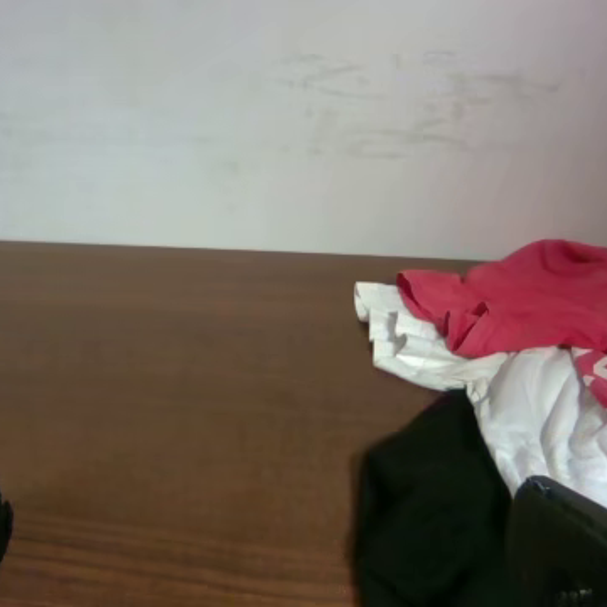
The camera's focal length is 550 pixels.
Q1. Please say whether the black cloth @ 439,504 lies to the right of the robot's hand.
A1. Yes.

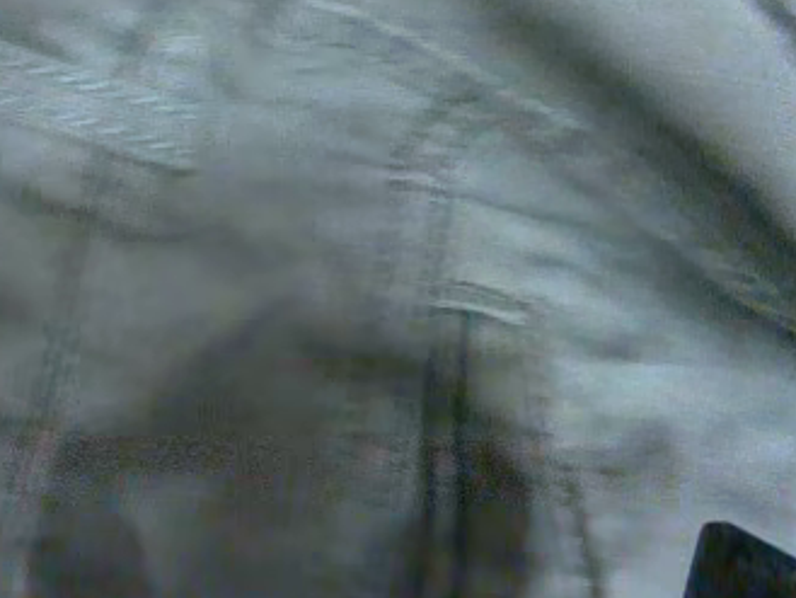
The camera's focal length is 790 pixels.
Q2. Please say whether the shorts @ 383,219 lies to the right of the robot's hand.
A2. Yes.

